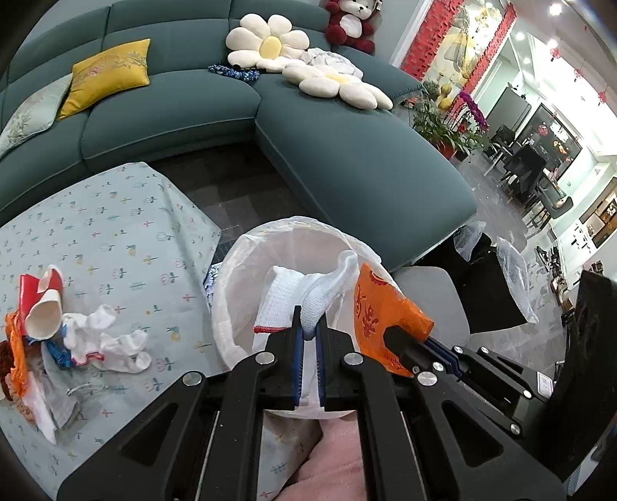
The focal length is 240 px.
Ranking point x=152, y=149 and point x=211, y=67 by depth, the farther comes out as point x=211, y=67.
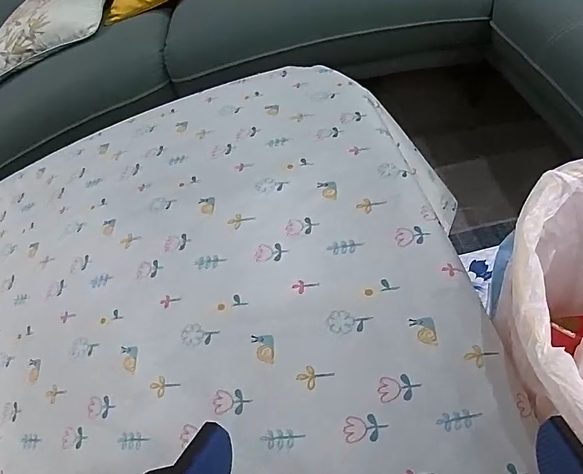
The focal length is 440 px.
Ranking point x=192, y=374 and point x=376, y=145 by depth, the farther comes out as point x=376, y=145.
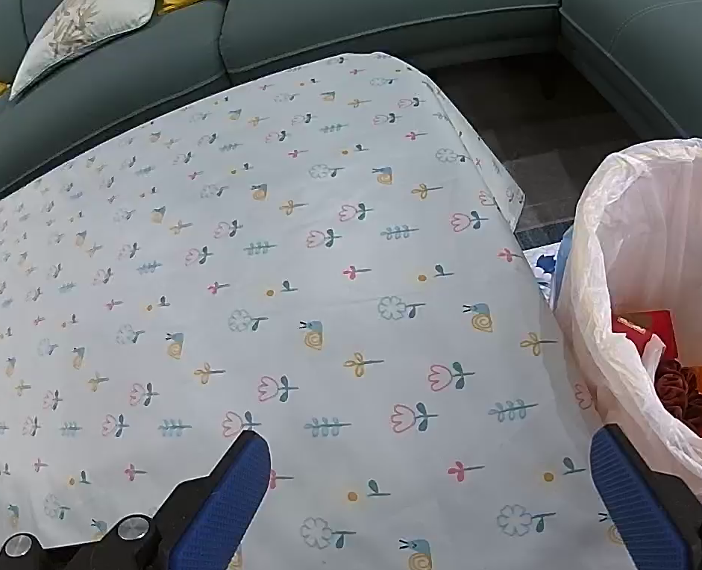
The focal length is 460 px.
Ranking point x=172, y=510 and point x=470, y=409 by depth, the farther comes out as point x=470, y=409.
